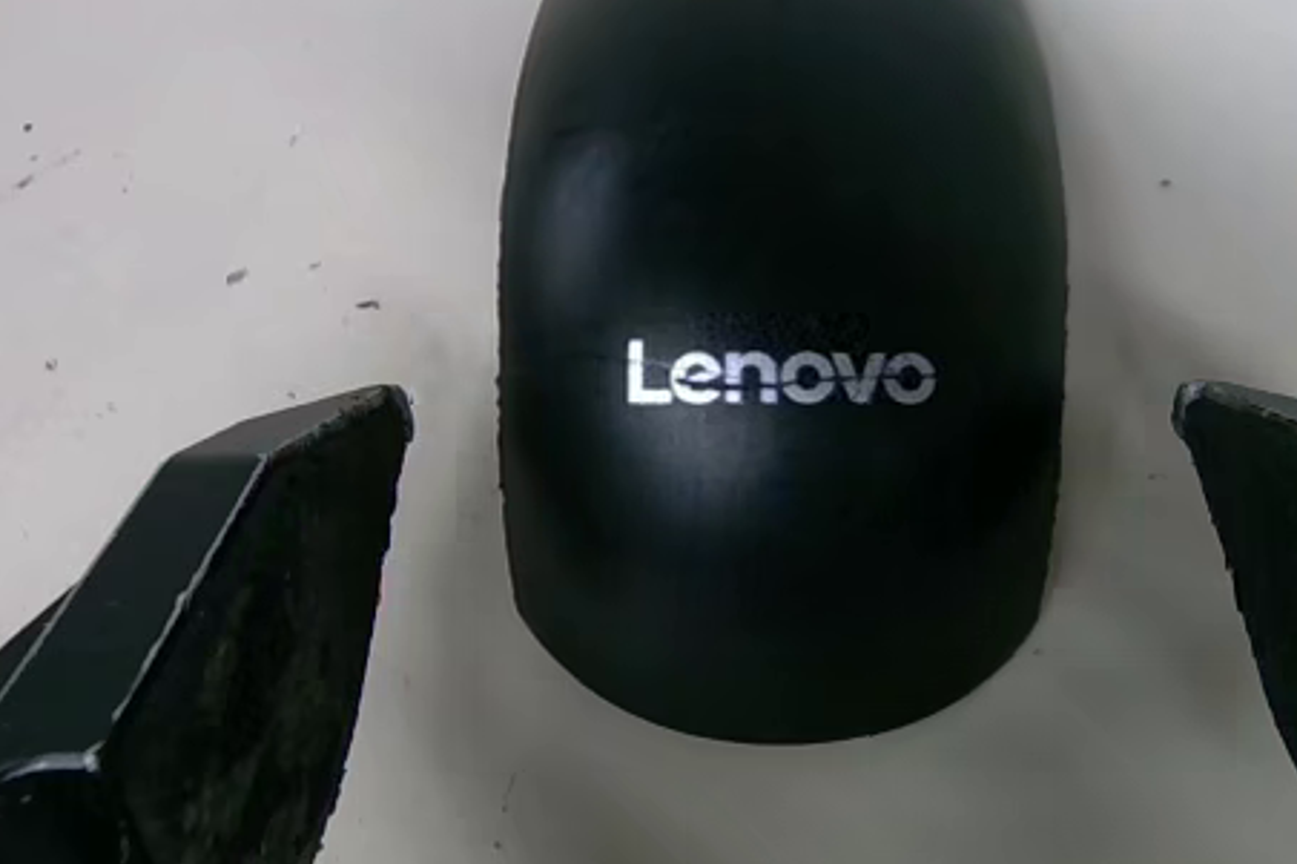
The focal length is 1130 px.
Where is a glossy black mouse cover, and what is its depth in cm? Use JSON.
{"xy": [784, 256], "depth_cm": 9.6}
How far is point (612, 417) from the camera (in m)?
0.097
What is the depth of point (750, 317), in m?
0.096
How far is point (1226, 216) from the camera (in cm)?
12.4
